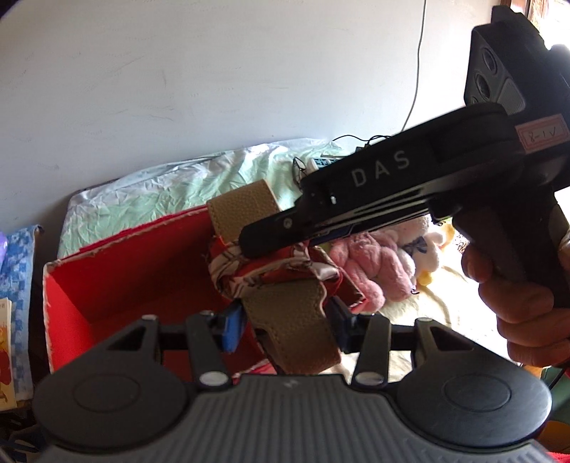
<question>Guess how far the point at (256,47) is from the lens.
A. 185.0 cm
B. 27.9 cm
C. 52.4 cm
D. 98.5 cm</question>
<answer>C</answer>
<question>Is the point at (233,320) or the point at (170,227) the nearer one?
A. the point at (170,227)
B. the point at (233,320)</question>
<answer>B</answer>
<question>Between the point at (183,285) and the point at (263,244), which is nearer the lens?
A. the point at (183,285)
B. the point at (263,244)</question>
<answer>B</answer>
<question>i need the depth for the point at (341,58)
A. 94.4 cm
B. 65.5 cm</question>
<answer>B</answer>
